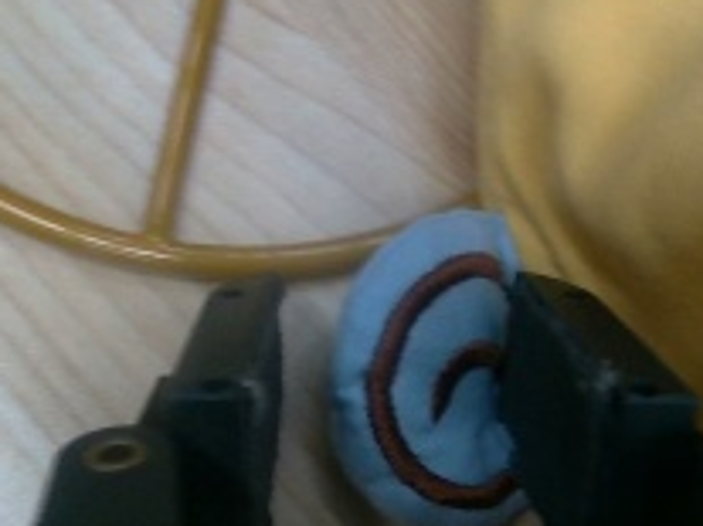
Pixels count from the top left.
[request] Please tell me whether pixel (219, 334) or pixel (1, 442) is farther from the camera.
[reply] pixel (1, 442)
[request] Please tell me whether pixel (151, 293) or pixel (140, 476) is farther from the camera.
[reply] pixel (151, 293)
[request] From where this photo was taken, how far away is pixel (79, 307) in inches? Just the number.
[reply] 4
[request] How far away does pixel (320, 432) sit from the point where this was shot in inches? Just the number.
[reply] 4
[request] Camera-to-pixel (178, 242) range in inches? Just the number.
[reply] 5
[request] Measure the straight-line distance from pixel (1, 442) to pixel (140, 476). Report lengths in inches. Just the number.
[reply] 2
